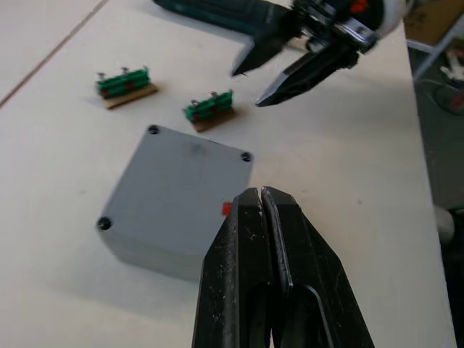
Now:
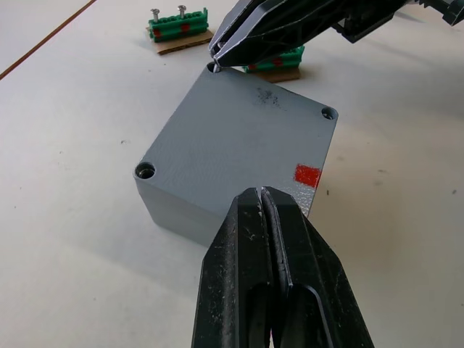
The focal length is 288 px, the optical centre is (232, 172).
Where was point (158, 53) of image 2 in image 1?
[108, 108]
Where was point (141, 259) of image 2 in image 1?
[108, 293]
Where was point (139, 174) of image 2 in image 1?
[100, 226]
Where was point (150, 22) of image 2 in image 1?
[98, 83]
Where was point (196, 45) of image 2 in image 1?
[141, 98]
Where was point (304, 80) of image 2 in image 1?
[238, 119]
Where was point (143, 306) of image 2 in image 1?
[113, 332]
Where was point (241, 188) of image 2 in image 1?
[178, 228]
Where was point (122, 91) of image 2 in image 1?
[78, 147]
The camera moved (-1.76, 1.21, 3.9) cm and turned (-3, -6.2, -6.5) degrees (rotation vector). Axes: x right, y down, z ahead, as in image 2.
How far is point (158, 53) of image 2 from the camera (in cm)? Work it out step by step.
Match in image 1: (108, 108)
Lens distortion: small
Without the rotation = (108, 108) rotated by (3, 6.2, 6.5) degrees = (150, 83)
Parallax in y = 83 - 53 = 30 px
Pixels from centre = 83 - 172 = -89 px
Depth = (focal length * move down - pixels from centre * move ahead) / parallax = (288 * 1.21 - (-89) * 3.9) / 30 = (348.48 - (-347.1)) / 30 = 695.58 / 30 = 23.2 cm
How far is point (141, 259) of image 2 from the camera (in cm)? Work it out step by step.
Match in image 1: (108, 293)
Lens distortion: small
Without the rotation = (108, 293) rotated by (3, 6.2, 6.5) degrees = (134, 259)
Parallax in x = 134 - 141 = -7 px, too small to triangulate
Estimated depth: about 15.2 cm
